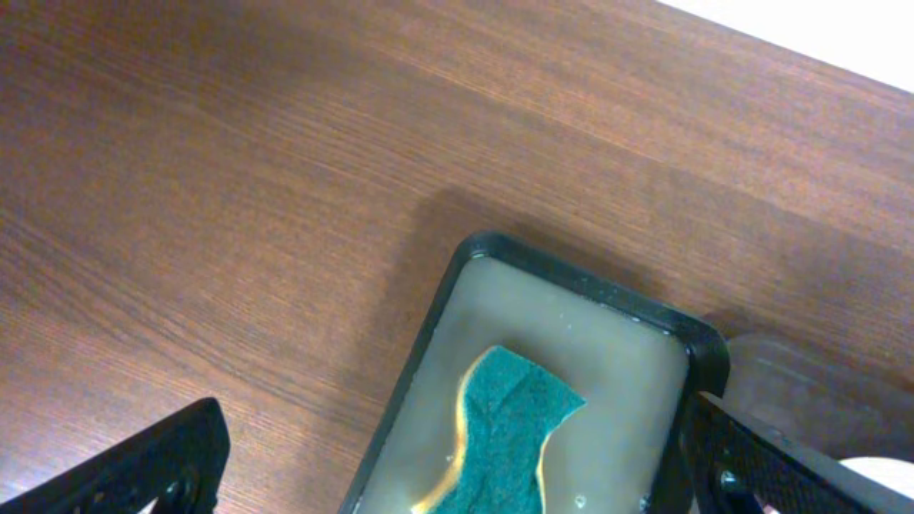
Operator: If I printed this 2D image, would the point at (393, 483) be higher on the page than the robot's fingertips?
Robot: No.
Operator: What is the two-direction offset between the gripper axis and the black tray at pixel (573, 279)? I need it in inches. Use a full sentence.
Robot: In the end effector's frame, pointing the fingers straight at the black tray at pixel (573, 279) calls for a shift of 3.2 inches to the right and 3.3 inches down.
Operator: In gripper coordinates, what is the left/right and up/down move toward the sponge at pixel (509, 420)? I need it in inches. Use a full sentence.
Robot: The sideways and vertical offset from the gripper's axis to the sponge at pixel (509, 420) is 1.2 inches to the right and 5.5 inches down.
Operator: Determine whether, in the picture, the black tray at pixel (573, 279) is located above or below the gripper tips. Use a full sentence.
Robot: The black tray at pixel (573, 279) appears above the gripper tips in the picture.
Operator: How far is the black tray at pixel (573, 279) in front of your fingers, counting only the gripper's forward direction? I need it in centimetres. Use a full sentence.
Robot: Only counting the approach direction, the black tray at pixel (573, 279) is forward of the fingertip plane by 21.3 centimetres.
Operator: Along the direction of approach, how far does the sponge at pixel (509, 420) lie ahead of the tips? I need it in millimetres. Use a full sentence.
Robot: The fingertips would draw level with the sponge at pixel (509, 420) after a forward move of 138 millimetres.
